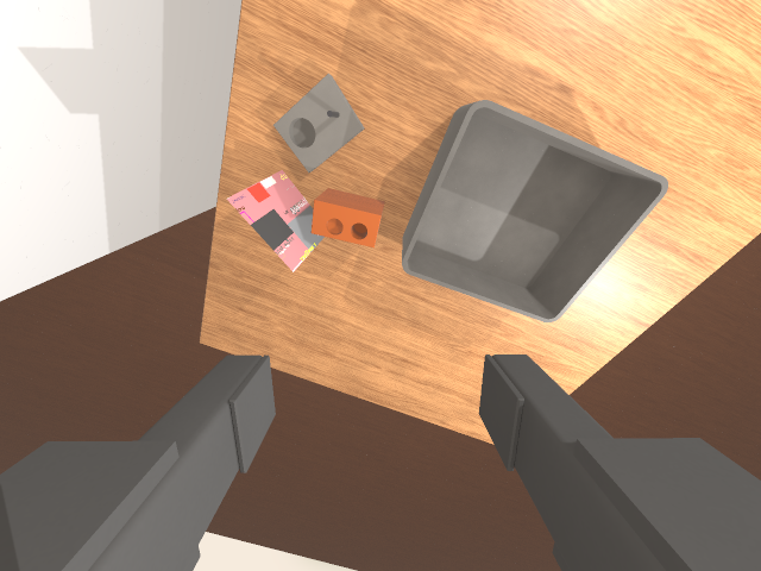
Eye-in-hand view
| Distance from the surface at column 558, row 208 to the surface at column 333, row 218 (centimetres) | 30 cm |
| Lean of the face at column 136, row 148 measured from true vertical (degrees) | 0° |
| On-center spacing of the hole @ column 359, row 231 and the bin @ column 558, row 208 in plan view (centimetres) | 19 cm |
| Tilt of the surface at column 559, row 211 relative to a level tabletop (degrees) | 0° |
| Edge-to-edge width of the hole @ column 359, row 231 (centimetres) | 2 cm |
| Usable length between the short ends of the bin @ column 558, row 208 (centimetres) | 21 cm |
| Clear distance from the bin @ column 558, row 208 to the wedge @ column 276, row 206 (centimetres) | 11 cm |
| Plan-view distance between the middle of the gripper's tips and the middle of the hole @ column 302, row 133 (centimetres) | 14 cm |
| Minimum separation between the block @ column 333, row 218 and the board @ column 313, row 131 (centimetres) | 3 cm |
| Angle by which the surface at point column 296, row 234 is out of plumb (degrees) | 12° |
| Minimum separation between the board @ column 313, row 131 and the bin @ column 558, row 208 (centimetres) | 10 cm |
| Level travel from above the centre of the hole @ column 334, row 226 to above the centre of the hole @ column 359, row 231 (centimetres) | 3 cm |
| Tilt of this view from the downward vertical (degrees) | 30° |
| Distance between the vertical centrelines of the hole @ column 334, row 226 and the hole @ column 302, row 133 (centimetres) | 11 cm |
